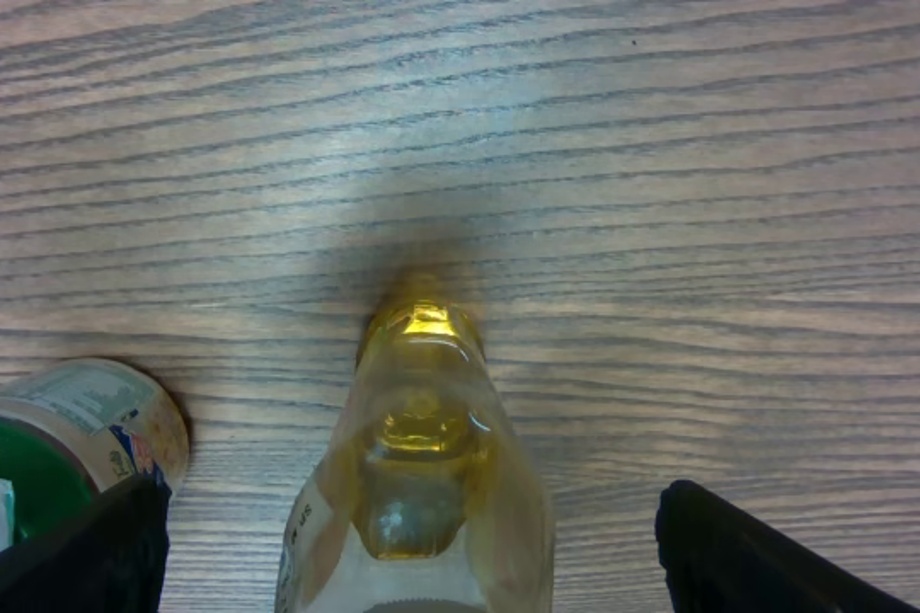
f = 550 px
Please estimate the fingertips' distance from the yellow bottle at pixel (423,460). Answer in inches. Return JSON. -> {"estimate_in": 0.7}
